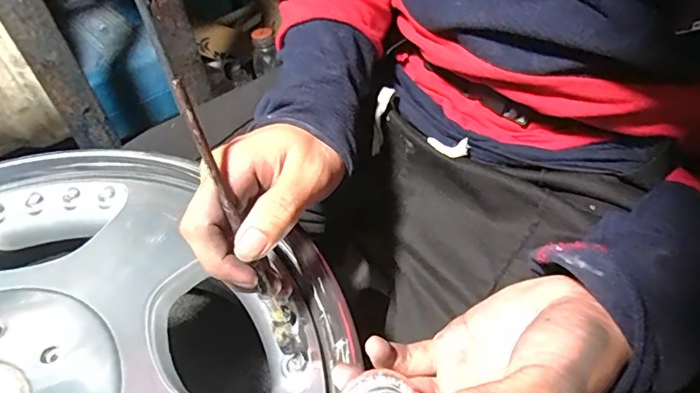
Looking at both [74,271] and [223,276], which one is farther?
[74,271]

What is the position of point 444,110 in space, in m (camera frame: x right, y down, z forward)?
(0.075, -0.068, 0.377)

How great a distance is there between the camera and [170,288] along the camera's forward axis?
33.3cm

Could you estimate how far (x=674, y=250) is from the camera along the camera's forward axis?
10.18 inches

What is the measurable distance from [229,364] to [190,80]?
42.8cm

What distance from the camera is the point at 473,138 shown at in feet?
1.19

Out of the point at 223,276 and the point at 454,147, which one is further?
the point at 454,147

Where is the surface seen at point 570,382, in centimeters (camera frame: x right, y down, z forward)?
(9.5, 8.0, 20.7)

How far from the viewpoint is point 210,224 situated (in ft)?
0.81

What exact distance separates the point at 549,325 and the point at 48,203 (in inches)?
15.53

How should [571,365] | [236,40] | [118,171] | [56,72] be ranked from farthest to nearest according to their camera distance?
[236,40]
[56,72]
[118,171]
[571,365]

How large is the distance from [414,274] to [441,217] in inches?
1.92

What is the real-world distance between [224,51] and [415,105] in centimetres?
74.0

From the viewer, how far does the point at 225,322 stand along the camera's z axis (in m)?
0.49

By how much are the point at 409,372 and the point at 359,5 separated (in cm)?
26.5

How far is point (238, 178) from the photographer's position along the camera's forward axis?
26.0 centimetres

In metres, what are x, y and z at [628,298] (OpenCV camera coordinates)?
(0.137, 0.050, 0.236)

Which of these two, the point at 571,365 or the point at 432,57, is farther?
the point at 432,57

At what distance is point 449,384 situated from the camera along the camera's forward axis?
260 mm

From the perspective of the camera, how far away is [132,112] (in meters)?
0.76

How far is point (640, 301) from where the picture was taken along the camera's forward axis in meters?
0.23

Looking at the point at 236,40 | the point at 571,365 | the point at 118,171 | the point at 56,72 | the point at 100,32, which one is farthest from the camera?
the point at 236,40

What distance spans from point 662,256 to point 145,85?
726 mm
